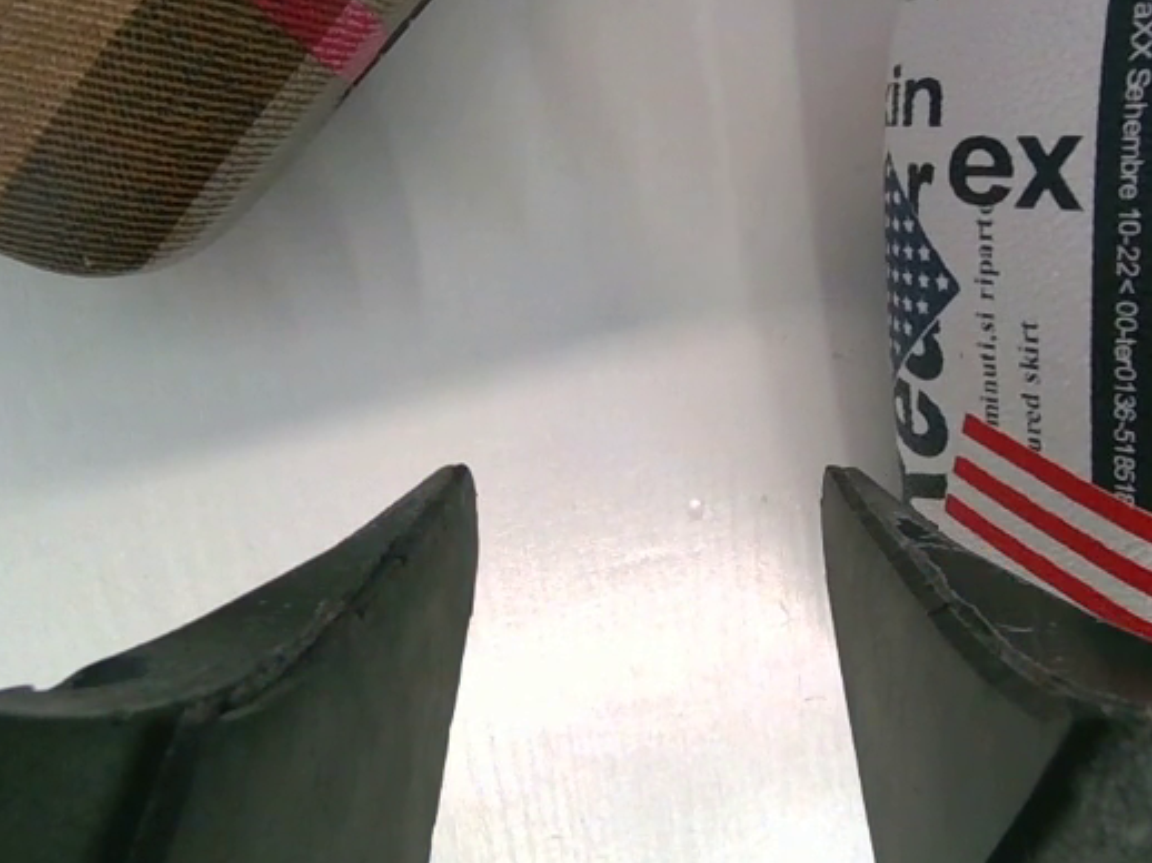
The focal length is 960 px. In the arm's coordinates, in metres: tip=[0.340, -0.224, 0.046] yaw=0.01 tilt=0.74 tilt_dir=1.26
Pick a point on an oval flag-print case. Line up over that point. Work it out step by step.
Oval flag-print case: at (1088, 78)
Where the gripper would land: (597, 434)
Error right in the image ~ 0.048 m
Error up in the image ~ 0.060 m
Image right, in the arm's axes = (cos(yaw), sin(yaw)) = (cos(0.01), sin(0.01)) = (1.000, 0.010)
Image up, in the arm's axes = (-sin(yaw), cos(yaw)) = (-0.010, 1.000)
Move = error right * image right + error up * image up = 0.048 * (1.000, 0.010) + 0.060 * (-0.010, 1.000) = (0.047, 0.060) m
New position = tip + move = (0.340, -0.224) + (0.047, 0.060) = (0.387, -0.164) m
Length of the move = sqrt(0.047**2 + 0.060**2) = 0.076 m
Already lined up (within 0.02 m)? 0.076 >= 0.02, so no
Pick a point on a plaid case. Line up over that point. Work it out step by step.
Plaid case: at (87, 12)
Where the gripper would land: (597, 434)
Error right in the image ~ -0.070 m
Error up in the image ~ 0.068 m
Image right, in the arm's axes = (cos(yaw), sin(yaw)) = (cos(0.01), sin(0.01)) = (1.000, 0.010)
Image up, in the arm's axes = (-sin(yaw), cos(yaw)) = (-0.010, 1.000)
Move = error right * image right + error up * image up = -0.070 * (1.000, 0.010) + 0.068 * (-0.010, 1.000) = (-0.071, 0.067) m
New position = tip + move = (0.340, -0.224) + (-0.071, 0.067) = (0.269, -0.157) m
Length of the move = sqrt((-0.071)**2 + 0.067**2) = 0.098 m
Already lined up (within 0.02 m)? 0.098 >= 0.02, so no
